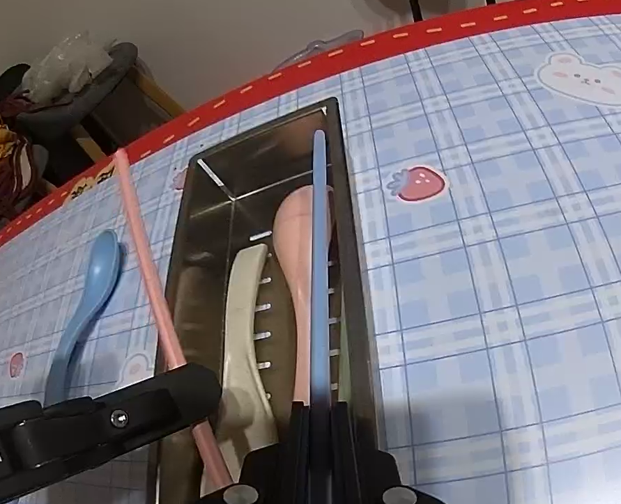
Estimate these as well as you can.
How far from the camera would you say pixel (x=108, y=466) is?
20.6 cm, roughly.

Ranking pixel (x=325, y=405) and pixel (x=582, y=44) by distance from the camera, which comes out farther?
Pixel (x=582, y=44) is the farther one.

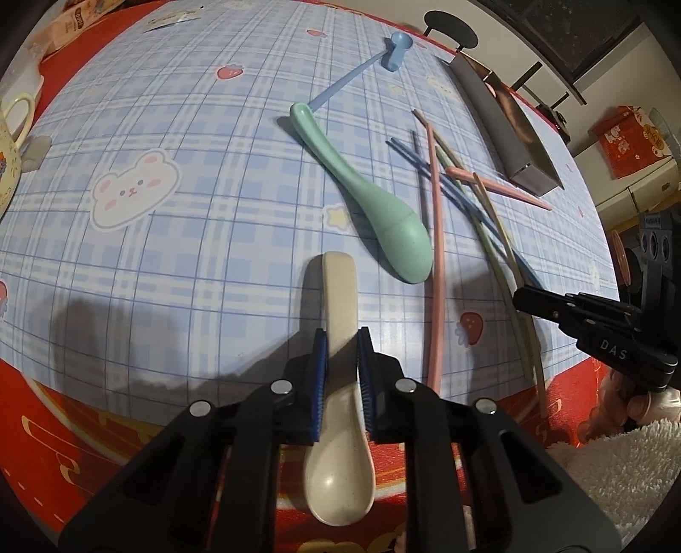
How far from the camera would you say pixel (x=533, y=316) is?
19.6 cm, roughly.

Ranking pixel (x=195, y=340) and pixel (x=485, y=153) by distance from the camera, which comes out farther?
Pixel (x=485, y=153) is the farther one.

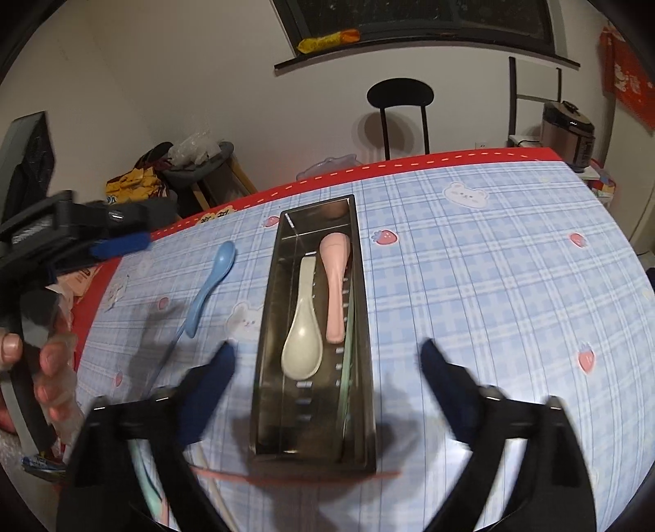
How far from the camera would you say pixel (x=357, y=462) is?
13.1 cm, roughly.

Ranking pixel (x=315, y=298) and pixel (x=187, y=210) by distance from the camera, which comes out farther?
Pixel (x=187, y=210) is the farther one.

